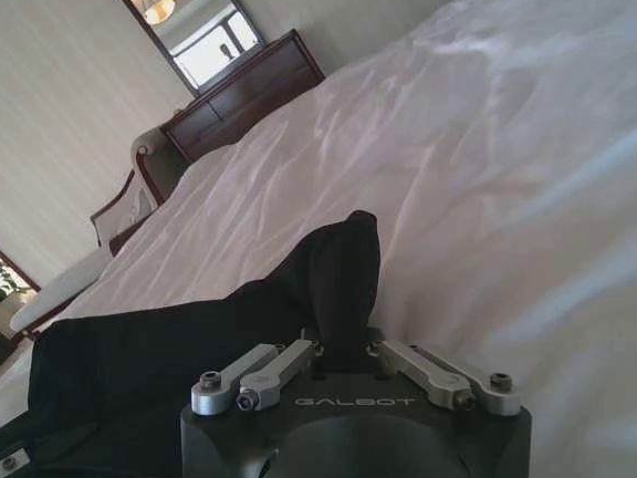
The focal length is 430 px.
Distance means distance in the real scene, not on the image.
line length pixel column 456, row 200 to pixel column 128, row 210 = 3.3 meters
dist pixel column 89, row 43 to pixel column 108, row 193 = 1.2 meters
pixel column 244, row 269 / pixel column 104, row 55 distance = 3.6 meters
